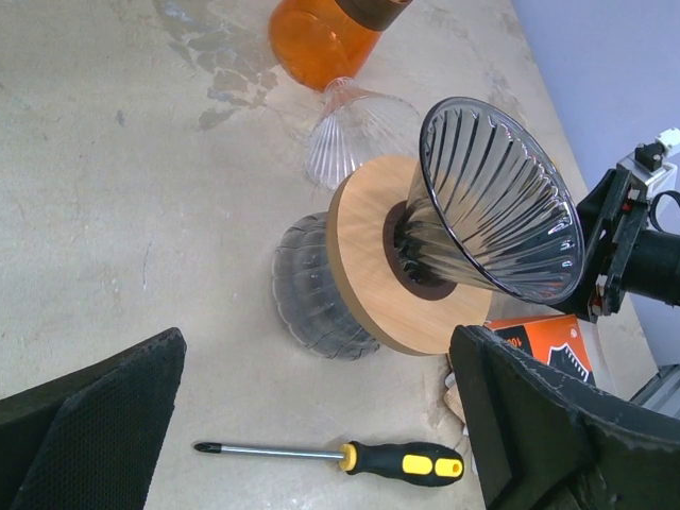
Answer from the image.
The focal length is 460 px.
- the orange carafe depth from viewpoint: 0.360m
- side offset the orange carafe: Left by 0.013m
